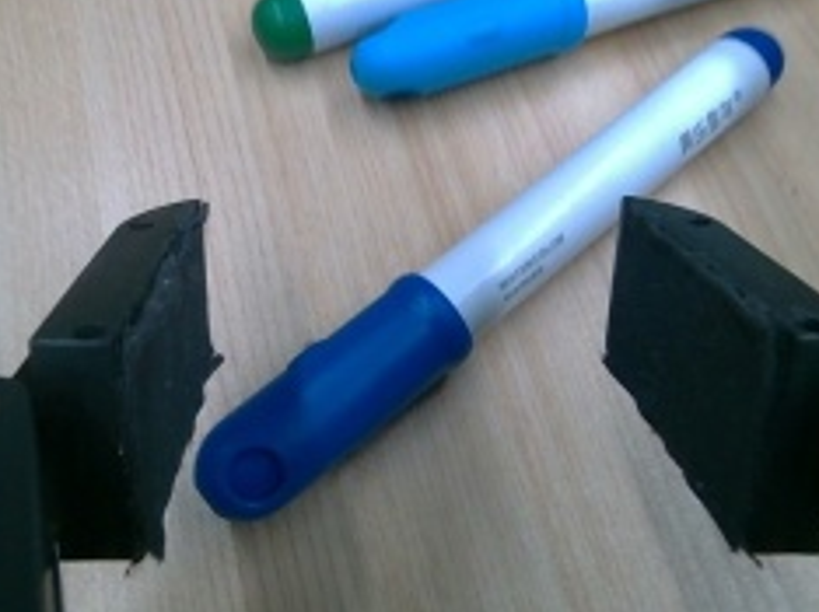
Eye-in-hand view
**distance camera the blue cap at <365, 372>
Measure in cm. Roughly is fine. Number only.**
12

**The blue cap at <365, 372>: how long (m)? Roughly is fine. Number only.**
0.05

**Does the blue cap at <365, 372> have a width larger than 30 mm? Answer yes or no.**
No

